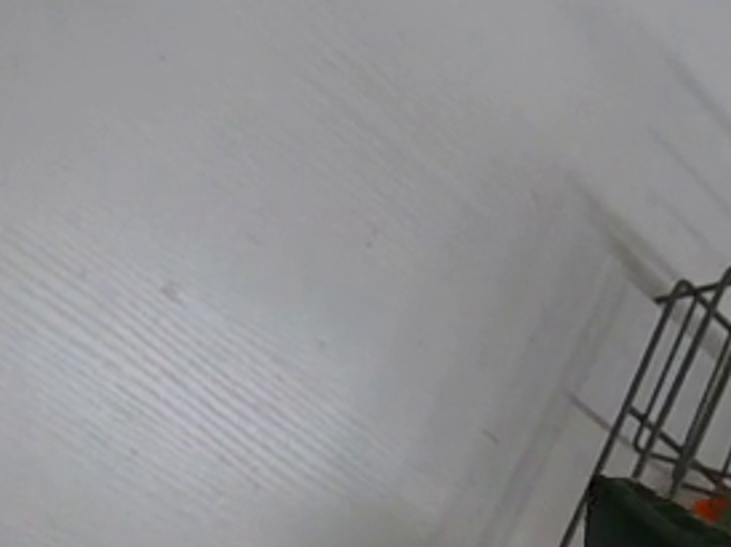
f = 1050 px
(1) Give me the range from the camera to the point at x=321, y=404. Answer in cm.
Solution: 37.9 cm
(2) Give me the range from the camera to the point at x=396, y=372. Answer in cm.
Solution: 39.8 cm
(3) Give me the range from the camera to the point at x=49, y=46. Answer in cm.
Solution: 32.7 cm
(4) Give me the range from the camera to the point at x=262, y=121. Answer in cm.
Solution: 36.8 cm
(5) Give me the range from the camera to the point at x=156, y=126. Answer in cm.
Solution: 34.6 cm
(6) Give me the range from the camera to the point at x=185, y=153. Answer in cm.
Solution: 35.2 cm
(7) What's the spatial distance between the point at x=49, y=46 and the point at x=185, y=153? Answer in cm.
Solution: 5.4 cm
